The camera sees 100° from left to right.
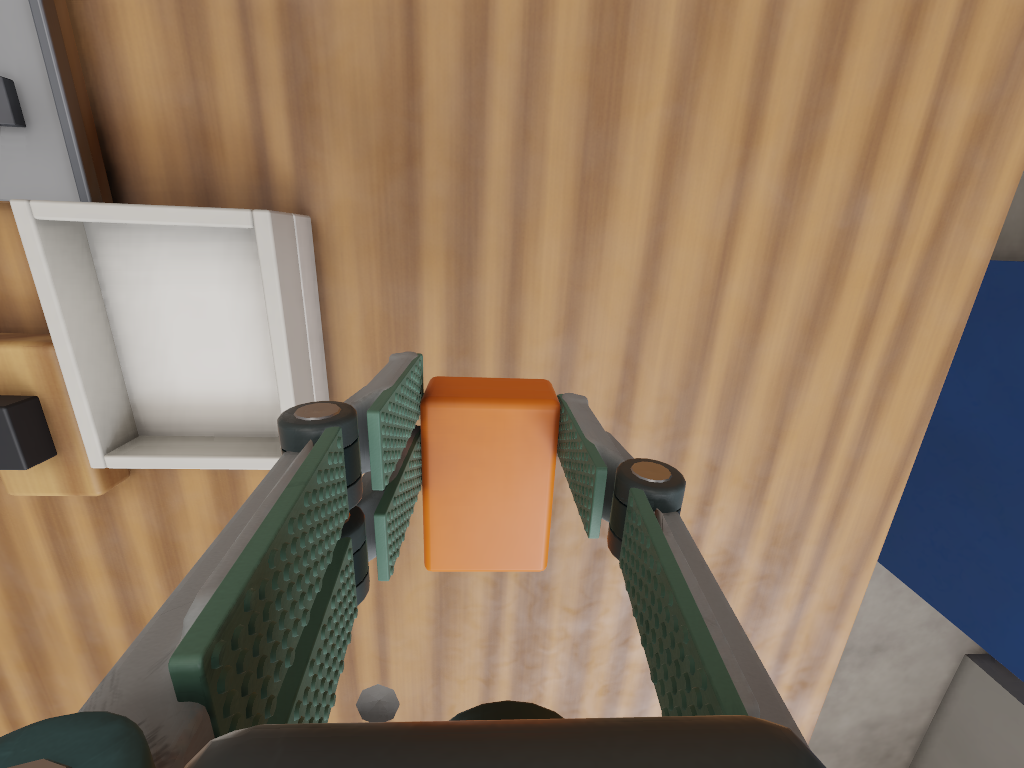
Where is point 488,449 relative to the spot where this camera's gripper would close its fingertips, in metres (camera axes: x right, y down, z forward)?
(-0.001, 0.005, 0.010)

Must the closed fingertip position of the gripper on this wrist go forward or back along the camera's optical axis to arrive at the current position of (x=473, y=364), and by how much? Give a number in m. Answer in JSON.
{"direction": "forward", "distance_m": 0.191}

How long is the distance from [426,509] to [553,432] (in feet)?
0.221

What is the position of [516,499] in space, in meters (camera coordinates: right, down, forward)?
(0.002, 0.052, 0.193)

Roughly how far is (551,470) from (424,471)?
5.6 cm

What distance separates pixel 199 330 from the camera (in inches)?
12.42

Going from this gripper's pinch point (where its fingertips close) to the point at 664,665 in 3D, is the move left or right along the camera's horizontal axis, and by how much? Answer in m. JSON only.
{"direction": "right", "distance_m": 0.040}

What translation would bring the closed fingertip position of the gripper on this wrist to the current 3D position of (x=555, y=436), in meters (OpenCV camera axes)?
(0.028, 0.000, 0.011)

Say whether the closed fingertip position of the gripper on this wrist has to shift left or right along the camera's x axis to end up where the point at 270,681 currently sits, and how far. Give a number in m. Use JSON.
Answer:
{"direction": "left", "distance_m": 0.028}

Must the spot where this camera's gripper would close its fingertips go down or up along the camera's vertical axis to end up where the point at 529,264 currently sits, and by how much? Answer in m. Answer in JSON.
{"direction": "up", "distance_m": 0.118}

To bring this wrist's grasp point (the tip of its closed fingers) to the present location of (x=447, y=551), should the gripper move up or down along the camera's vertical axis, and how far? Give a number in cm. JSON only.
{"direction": "down", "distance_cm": 5.5}

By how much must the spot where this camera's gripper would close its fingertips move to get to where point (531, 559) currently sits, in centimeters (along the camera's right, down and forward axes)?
(1.8, 6.1, 3.0)

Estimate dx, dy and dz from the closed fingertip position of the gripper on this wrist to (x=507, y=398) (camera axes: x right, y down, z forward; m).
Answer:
(0.007, -0.017, 0.007)

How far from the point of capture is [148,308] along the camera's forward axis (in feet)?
1.013

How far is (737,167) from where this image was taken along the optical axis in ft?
1.070

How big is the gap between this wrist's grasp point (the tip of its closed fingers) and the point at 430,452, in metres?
0.029

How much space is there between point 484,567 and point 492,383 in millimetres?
88

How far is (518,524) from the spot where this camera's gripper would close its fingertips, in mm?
49

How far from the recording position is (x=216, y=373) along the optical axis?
12.85 inches

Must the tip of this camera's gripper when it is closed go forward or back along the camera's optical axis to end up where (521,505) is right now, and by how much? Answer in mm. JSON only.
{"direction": "forward", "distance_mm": 20}
